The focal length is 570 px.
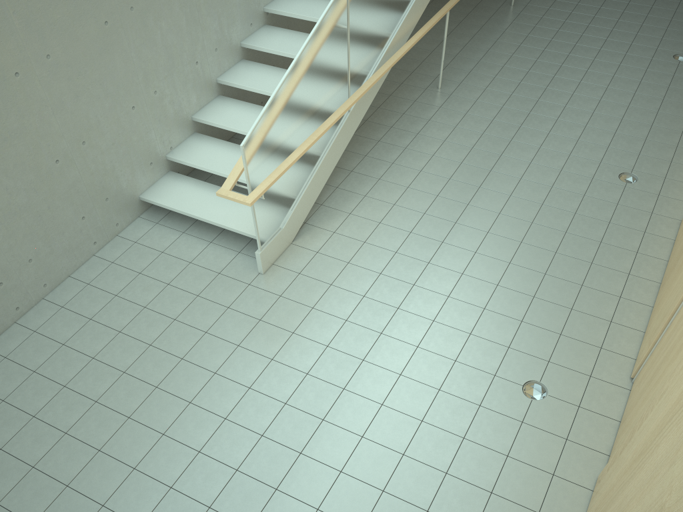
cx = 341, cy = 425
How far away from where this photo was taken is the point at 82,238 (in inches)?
200

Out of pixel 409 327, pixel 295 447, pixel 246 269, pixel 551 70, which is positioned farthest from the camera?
pixel 551 70

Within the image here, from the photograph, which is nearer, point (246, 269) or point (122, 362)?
point (122, 362)

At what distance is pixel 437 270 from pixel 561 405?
1.69 meters

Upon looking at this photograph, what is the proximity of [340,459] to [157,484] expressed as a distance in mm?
1269

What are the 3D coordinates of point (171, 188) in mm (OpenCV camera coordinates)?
(-1667, -2322, 5544)

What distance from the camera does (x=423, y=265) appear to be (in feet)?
16.6

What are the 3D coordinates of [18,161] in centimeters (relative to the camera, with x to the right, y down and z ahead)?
(-244, -200, 429)

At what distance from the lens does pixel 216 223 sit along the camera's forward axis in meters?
5.23

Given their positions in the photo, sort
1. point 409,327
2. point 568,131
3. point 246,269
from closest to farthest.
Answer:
point 409,327, point 246,269, point 568,131

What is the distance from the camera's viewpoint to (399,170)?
592 cm

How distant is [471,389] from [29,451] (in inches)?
128

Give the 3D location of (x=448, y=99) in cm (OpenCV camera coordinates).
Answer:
(127, -387, 672)

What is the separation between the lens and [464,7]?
8187mm

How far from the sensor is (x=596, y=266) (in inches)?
197

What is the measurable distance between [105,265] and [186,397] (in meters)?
1.83

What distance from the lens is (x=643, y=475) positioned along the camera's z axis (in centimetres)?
260

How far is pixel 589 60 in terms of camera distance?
7190 millimetres

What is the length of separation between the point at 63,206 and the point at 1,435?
79.7 inches

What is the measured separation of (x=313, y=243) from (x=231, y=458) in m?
2.38

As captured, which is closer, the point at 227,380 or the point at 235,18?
the point at 227,380

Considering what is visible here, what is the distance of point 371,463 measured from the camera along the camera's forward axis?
3933 mm

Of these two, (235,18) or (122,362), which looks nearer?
(122,362)
